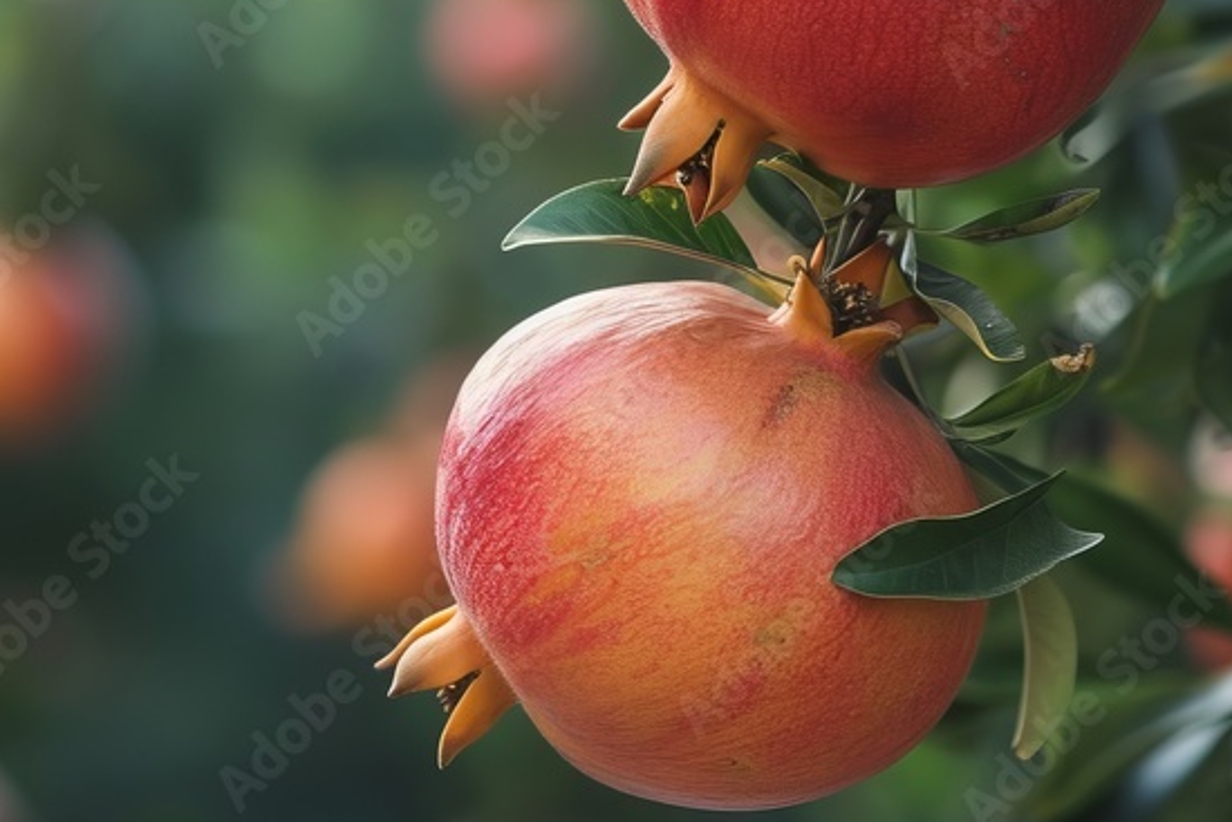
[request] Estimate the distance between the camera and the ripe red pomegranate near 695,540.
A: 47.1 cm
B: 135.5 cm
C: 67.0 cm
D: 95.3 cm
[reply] A
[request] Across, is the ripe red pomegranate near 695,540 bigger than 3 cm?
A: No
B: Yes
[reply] B
